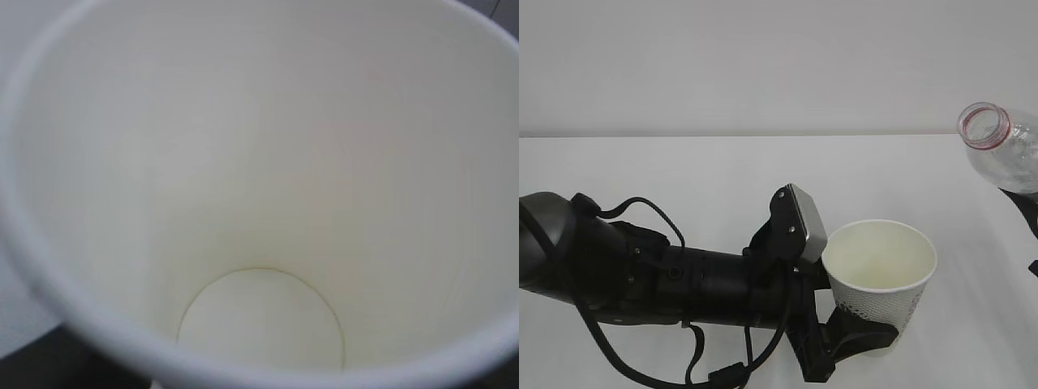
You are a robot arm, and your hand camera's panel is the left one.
Depth-wise, of pixel column 16, row 21 and pixel column 7, row 308, the nearer is pixel column 7, row 308.
In this image, the depth of pixel column 13, row 306 is roughly 197 mm.
Pixel column 7, row 273 sits 210 mm from the camera.
